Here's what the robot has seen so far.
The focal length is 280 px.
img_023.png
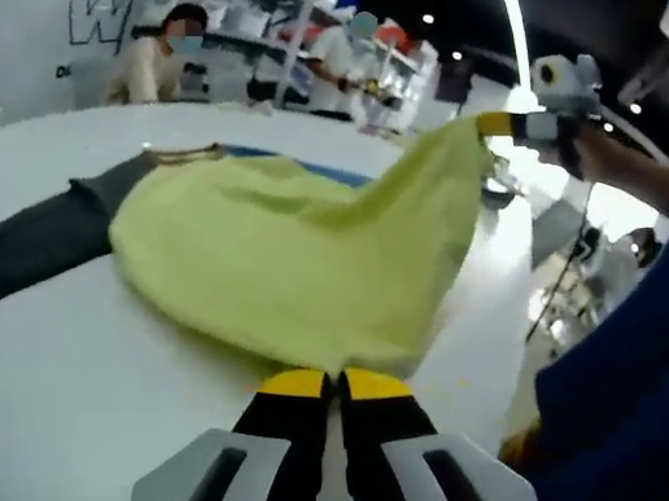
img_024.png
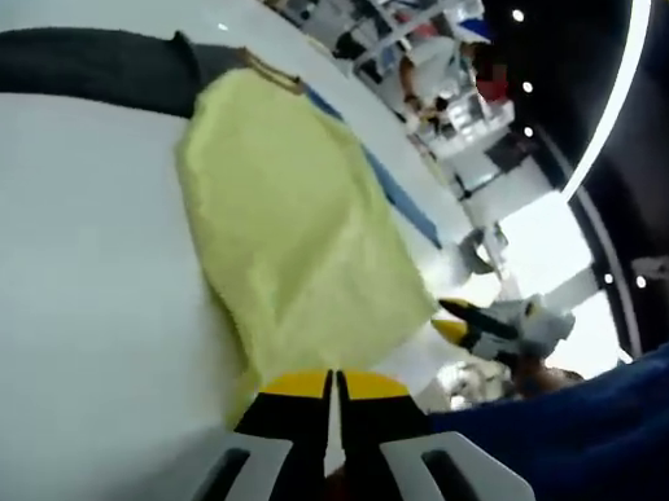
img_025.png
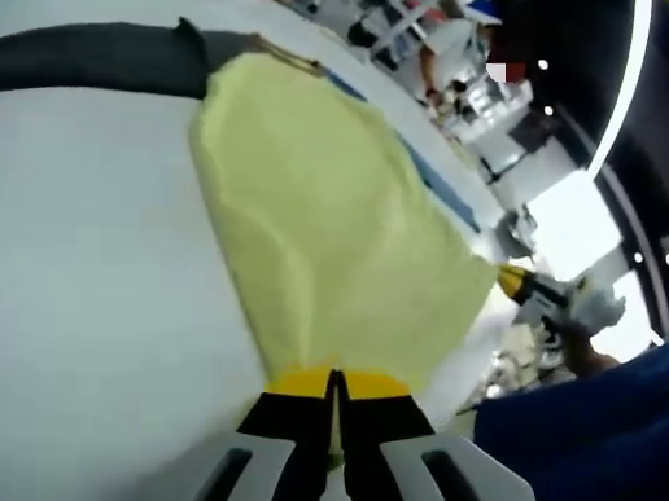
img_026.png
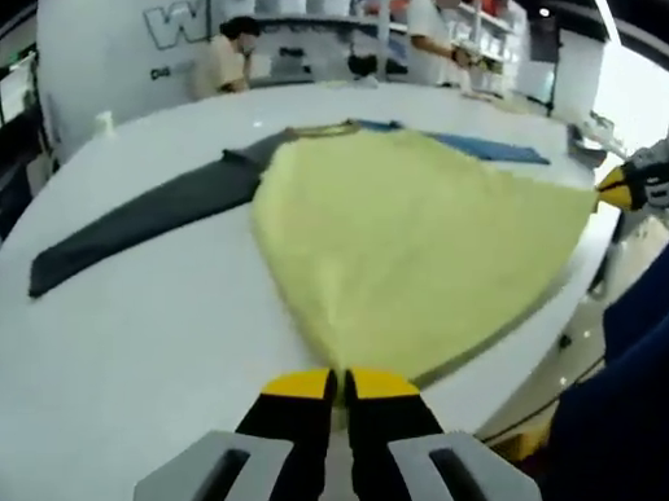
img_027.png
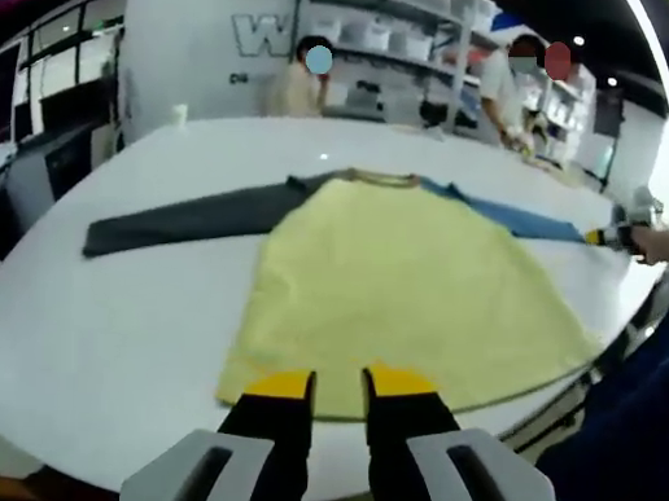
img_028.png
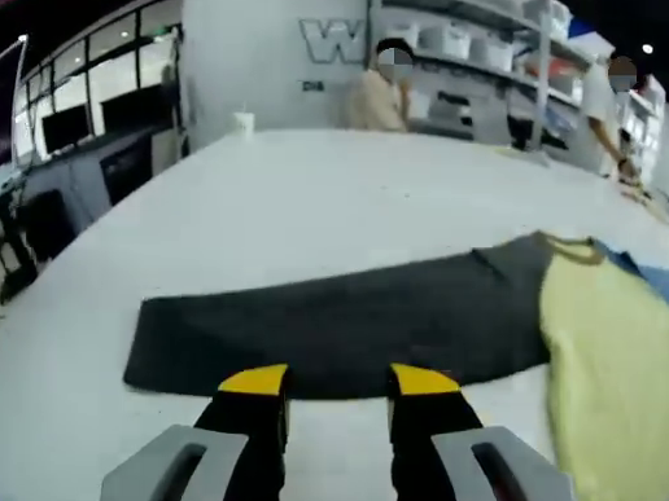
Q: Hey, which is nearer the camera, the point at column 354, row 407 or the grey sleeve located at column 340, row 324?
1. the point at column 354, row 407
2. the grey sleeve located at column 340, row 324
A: 1
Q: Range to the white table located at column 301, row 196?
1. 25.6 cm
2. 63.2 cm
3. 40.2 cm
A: 3
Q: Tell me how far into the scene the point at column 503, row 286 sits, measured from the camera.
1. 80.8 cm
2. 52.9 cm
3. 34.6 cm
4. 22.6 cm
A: 4
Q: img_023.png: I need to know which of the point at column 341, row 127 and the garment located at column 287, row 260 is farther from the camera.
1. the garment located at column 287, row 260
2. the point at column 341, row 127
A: 2
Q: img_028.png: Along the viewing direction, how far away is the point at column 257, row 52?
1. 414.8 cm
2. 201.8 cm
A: 2
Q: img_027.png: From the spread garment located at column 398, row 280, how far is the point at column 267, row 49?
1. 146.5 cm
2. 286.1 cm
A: 2
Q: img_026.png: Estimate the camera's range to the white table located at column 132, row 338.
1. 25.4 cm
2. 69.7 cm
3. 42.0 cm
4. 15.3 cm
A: 4
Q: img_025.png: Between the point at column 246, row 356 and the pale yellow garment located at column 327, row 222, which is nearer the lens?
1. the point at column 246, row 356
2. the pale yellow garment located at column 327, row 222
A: 1
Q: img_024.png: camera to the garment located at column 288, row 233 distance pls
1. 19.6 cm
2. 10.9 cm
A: 1
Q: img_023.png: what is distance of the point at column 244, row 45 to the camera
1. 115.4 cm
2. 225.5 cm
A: 2
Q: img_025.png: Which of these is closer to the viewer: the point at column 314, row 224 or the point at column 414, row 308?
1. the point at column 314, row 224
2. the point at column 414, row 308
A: 1
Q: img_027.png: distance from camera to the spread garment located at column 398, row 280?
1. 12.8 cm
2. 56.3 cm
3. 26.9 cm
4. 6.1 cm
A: 3
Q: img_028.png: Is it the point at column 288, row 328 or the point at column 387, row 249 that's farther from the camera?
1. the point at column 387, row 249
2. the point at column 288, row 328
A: 1
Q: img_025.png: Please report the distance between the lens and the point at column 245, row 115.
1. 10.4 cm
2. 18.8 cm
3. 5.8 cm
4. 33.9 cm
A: 2
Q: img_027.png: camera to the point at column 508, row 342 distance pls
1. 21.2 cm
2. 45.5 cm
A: 1
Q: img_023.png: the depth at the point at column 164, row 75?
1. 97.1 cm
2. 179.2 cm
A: 1
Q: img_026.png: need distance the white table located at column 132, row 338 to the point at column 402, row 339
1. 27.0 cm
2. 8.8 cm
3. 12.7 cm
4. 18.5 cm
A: 4
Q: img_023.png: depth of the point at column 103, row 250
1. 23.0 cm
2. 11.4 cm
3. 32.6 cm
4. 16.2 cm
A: 4
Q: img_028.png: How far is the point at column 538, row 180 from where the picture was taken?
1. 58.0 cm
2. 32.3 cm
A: 1
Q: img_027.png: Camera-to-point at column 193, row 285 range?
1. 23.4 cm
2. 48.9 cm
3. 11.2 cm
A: 1
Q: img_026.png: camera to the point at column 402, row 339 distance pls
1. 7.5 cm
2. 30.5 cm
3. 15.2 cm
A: 3
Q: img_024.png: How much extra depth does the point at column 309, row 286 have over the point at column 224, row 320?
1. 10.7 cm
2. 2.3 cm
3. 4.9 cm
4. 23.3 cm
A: 3
